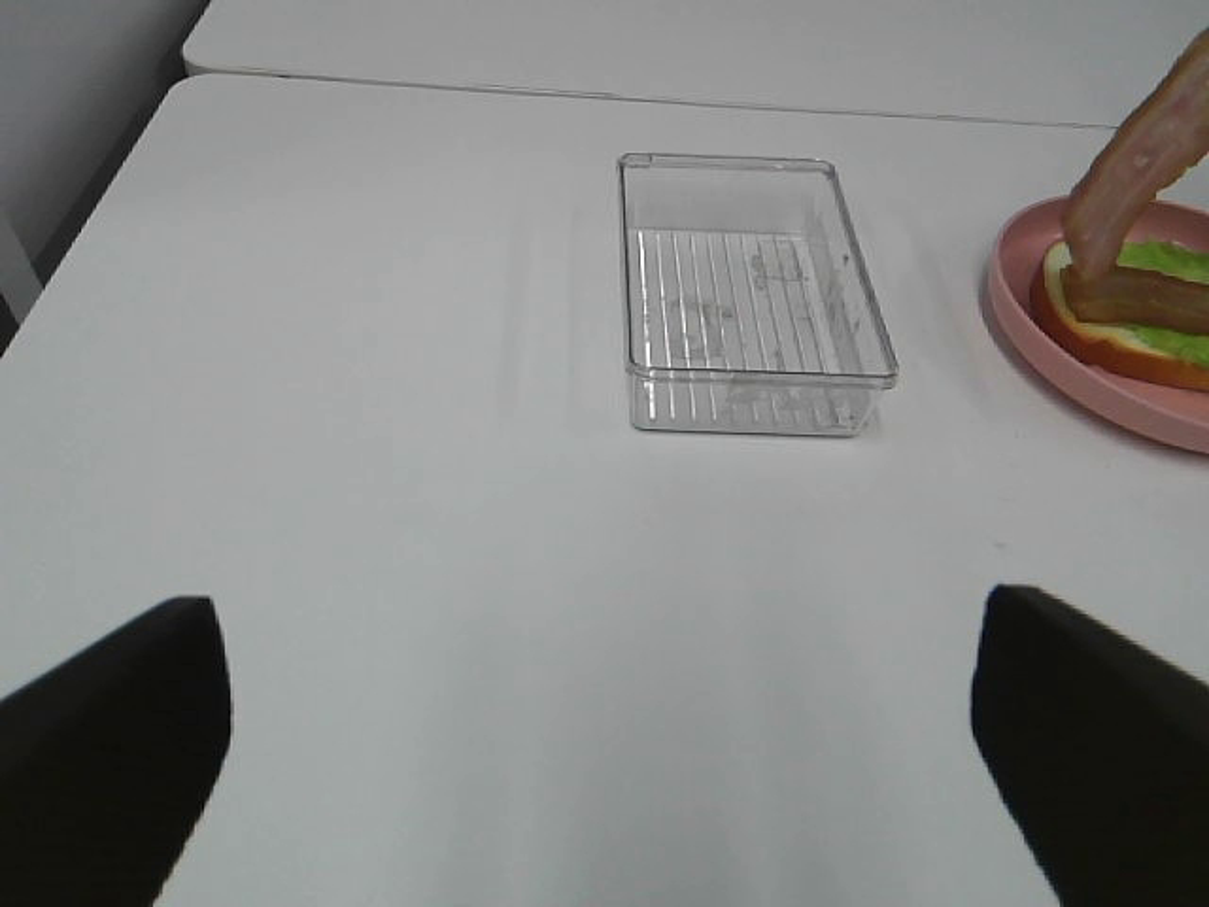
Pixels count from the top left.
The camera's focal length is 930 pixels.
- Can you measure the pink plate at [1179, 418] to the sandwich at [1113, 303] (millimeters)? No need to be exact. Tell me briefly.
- Roughly 80 mm in a straight line.
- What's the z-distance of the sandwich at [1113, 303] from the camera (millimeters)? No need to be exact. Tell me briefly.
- 524 mm or so.
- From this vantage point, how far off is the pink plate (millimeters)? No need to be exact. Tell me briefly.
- Maybe 476 mm.
